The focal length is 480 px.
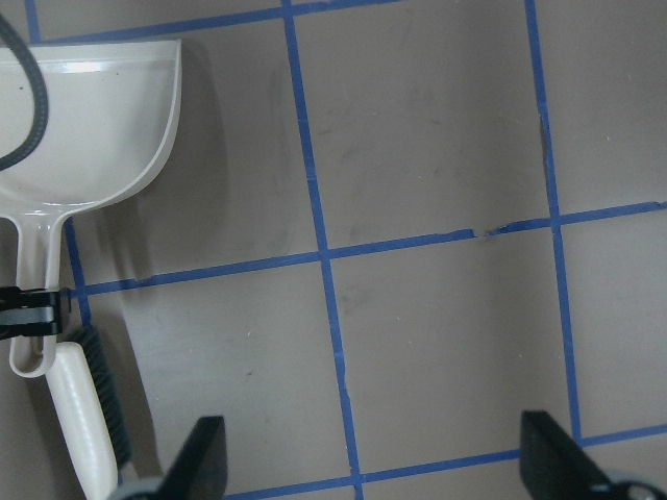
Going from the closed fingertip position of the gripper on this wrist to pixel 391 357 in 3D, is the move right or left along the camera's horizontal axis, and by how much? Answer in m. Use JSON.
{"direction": "right", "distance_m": 0.046}

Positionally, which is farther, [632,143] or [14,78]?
[632,143]

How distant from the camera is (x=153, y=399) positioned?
493 mm

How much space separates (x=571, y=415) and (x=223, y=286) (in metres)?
0.388

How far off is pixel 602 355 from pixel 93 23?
60.8 centimetres

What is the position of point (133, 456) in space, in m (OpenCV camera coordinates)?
(-0.207, 0.212, 0.498)

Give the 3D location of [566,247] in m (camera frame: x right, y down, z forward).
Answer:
(0.237, -0.004, 0.495)

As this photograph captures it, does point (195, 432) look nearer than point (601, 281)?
Yes

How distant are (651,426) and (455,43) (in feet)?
1.482

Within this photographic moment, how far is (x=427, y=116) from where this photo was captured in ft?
1.568

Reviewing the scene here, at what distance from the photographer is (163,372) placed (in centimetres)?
49.1

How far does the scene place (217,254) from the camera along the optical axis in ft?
1.583

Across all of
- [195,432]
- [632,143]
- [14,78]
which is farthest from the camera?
[632,143]

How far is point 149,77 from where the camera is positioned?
0.460 m

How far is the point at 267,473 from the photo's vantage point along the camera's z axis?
0.504 metres

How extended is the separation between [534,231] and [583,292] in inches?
3.25

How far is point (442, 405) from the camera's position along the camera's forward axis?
0.505 m

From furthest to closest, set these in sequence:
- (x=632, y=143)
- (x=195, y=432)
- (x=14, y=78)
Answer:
(x=632, y=143), (x=14, y=78), (x=195, y=432)

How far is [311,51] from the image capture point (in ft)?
1.535

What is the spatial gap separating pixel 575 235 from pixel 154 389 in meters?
0.457

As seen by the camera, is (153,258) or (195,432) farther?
(153,258)

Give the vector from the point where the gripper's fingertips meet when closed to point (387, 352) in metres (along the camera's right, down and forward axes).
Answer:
(0.042, 0.046, 0.337)

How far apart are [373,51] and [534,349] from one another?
34.3cm

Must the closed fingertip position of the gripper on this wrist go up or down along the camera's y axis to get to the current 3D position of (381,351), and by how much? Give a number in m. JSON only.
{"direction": "down", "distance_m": 0.045}

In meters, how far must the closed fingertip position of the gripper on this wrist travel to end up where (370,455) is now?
0.380

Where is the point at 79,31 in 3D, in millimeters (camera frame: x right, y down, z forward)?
(-243, -209, 458)

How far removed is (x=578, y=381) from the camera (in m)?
0.508
